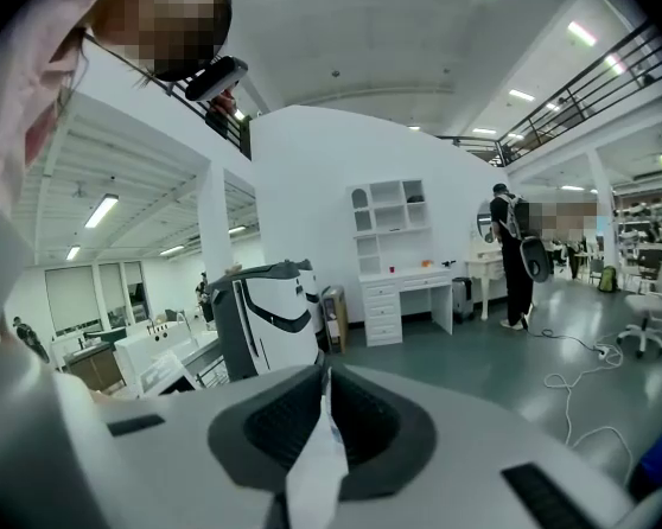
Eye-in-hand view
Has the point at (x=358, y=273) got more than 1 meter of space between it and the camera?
Yes.
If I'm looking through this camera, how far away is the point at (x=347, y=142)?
2.32 meters.
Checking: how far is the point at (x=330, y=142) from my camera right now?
2.35 meters.
